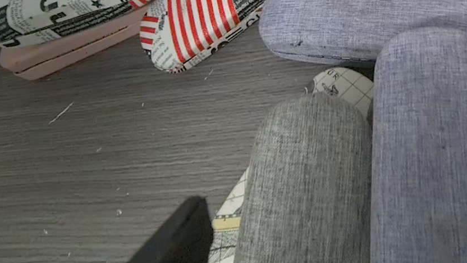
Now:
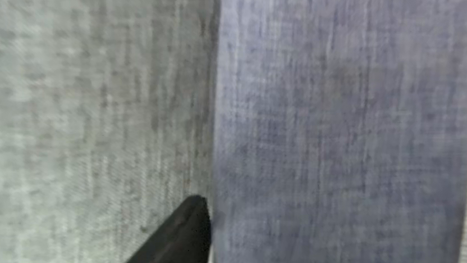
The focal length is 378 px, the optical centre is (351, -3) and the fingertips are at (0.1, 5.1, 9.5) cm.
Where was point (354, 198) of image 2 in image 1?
out of view
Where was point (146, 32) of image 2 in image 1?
[330, 213]
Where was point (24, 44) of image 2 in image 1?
[275, 217]
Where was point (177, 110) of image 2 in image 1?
out of view
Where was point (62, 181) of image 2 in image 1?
out of view
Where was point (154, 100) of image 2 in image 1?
[331, 262]
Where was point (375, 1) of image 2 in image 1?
[455, 185]
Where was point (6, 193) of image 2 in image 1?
out of view
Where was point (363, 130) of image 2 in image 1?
out of view
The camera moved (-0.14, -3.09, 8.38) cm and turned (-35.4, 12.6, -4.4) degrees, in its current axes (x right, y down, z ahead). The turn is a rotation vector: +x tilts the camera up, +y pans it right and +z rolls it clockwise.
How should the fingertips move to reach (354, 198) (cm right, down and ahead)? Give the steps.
Same point in image 1: out of view, so can't triangulate
Estimated depth ≈ 8.1 cm
Right of the camera ≈ 0.1 cm
Down from the camera ≈ 4.0 cm
Offset = (right, down, depth) − fingertips = (0.1, 4.0, 8.1) − (0.1, 5.1, 9.5) = (0.0, -1.1, -1.4) cm
Between the fingers? maybe
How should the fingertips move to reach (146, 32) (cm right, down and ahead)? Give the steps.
Same point in image 1: (330, 213)
Lens distortion: small
Without the rotation = (330, 213) rotated by (35.4, -12.6, 4.4) degrees = (244, -43)
Disparity in x = 244 − 146 = 98 px
Pixels from centre = 244 − 351 = -107 px
Depth = (focal length × move right − pixels from centre × move ahead) / disparity = (378 × (-0.14) − (-107) × 8.38) / 98 = (-52.92 − (-896.66)) / 98 = 843.74 / 98 = 8.6 cm
Right of the camera = (x − centre x) × depth / focal length = (146 − 351) × 8.6 / 378 = -4.7 cm
Down from the camera = (y − centre y) × depth / focal length = (32 − (-3)) × 8.6 / 378 = 0.8 cm
Offset = (right, down, depth) − fingertips = (-4.7, 0.8, 8.6) − (0.1, 5.1, 9.5) = (-4.8, -4.3, -0.9) cm
Between the fingers? no
